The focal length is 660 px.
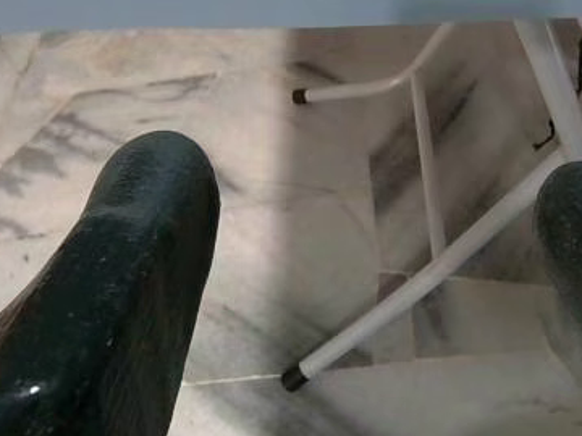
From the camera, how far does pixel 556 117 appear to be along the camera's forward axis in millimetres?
484

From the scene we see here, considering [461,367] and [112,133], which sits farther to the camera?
[112,133]

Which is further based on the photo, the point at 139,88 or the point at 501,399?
the point at 139,88

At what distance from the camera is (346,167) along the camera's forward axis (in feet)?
3.256

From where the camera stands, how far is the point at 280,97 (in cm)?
108.5

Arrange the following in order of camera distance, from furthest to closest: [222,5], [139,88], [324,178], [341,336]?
[139,88] > [324,178] > [341,336] > [222,5]

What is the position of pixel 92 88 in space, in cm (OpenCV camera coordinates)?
(-33.9, -22.5, 113.8)

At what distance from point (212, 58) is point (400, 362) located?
621 mm

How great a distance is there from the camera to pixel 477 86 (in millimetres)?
1071

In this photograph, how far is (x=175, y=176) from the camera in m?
0.099

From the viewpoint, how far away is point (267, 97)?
3.570ft

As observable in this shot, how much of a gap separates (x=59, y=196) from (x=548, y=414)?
750mm

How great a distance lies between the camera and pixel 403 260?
2.969ft

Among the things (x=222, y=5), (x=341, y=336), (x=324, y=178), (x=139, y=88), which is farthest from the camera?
(x=139, y=88)

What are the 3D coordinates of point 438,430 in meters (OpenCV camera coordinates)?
(0.180, 0.256, 0.805)

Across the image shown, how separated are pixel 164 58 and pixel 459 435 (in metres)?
0.780

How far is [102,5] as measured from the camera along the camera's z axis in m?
0.197

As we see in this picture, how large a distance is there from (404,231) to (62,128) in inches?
22.96

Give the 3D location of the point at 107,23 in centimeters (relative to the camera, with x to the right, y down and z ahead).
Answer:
(-5.6, -6.0, 20.1)

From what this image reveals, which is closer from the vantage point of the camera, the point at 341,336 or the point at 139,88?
the point at 341,336

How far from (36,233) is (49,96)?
27.8 centimetres

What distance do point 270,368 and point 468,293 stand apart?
27.7 cm

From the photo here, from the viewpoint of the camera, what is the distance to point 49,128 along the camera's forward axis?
109.4cm
